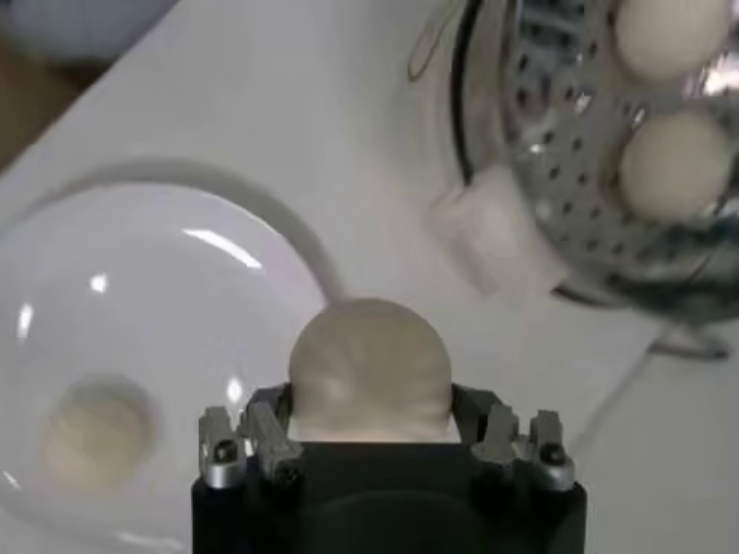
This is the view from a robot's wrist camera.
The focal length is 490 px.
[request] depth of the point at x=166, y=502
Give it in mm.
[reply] 448
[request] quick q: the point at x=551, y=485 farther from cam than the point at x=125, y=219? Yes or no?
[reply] no
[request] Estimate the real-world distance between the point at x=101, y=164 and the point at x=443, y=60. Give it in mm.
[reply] 327
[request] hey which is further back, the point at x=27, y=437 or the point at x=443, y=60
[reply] point at x=443, y=60
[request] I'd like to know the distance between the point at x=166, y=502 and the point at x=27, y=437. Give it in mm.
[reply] 133
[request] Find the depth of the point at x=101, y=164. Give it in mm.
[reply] 403
